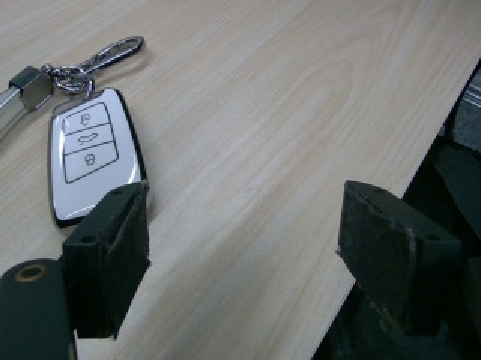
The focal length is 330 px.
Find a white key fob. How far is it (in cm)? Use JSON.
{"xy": [96, 164], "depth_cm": 13.6}
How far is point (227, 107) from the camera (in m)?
0.174
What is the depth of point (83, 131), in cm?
14.5
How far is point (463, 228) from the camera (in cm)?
25.6
